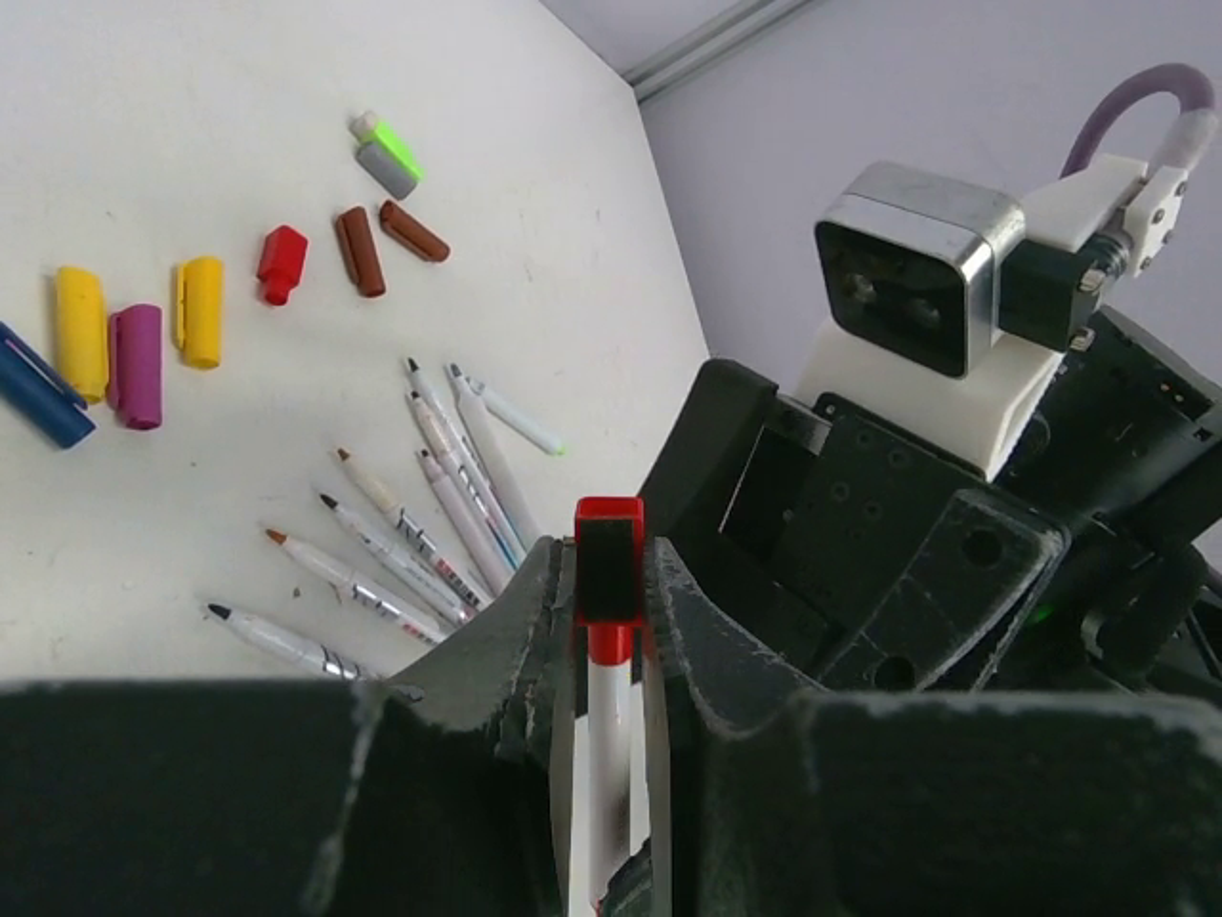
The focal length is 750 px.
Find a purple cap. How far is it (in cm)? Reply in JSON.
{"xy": [134, 392], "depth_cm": 23.5}
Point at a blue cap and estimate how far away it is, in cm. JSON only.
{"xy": [35, 390], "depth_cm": 21.0}
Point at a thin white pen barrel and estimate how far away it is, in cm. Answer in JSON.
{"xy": [608, 688], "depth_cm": 15.4}
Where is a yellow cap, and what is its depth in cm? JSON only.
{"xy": [201, 277], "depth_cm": 26.7}
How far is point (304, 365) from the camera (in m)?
0.31
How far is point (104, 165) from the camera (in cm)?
25.8
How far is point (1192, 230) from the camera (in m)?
0.57
